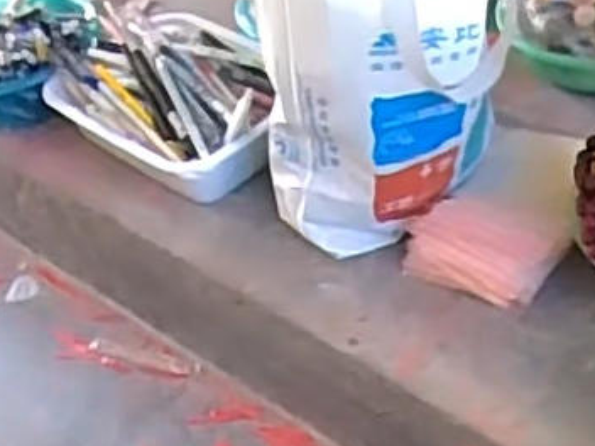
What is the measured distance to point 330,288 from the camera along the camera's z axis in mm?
1012

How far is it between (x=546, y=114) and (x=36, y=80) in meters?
0.61

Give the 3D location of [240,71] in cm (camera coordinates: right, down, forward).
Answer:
(-5.9, -16.3, 115.0)

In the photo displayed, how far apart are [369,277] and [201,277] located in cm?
17.8

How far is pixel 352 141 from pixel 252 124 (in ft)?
0.60

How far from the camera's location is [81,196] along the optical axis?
1.21 metres

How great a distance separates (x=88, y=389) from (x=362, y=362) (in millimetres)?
419

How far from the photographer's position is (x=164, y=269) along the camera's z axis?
3.706ft

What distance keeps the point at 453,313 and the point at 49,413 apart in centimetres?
51.4

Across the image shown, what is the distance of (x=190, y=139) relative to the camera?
1126 mm

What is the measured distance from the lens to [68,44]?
1.31m

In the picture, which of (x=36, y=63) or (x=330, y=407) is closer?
(x=330, y=407)

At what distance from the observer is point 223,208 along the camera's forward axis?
1138 millimetres

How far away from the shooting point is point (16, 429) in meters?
1.20

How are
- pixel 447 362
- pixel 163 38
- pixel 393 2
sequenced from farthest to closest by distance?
pixel 163 38, pixel 447 362, pixel 393 2

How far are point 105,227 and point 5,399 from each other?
0.24 meters

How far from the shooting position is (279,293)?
1.03 m

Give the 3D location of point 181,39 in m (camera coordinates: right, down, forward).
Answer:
(-0.127, -0.204, 1.203)

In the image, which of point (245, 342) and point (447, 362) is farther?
point (245, 342)

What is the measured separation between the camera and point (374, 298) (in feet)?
3.25

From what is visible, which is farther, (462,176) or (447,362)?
(462,176)

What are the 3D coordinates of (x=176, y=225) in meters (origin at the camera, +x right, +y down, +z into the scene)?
(-0.127, 0.004, 1.130)

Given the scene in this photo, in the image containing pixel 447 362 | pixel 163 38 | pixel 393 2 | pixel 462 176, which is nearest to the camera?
pixel 393 2
